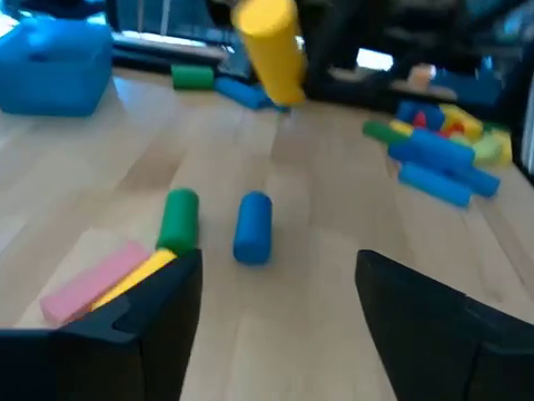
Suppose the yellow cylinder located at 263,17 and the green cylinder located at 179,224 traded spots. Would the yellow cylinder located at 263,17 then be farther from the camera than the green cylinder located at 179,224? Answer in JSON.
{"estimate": "yes"}
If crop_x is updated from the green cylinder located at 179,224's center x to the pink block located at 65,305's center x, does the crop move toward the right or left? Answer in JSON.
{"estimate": "left"}
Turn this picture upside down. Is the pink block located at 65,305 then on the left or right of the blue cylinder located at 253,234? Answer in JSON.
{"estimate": "right"}
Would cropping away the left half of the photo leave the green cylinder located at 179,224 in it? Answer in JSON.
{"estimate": "no"}
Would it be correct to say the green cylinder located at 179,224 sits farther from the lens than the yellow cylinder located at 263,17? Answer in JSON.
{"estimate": "yes"}
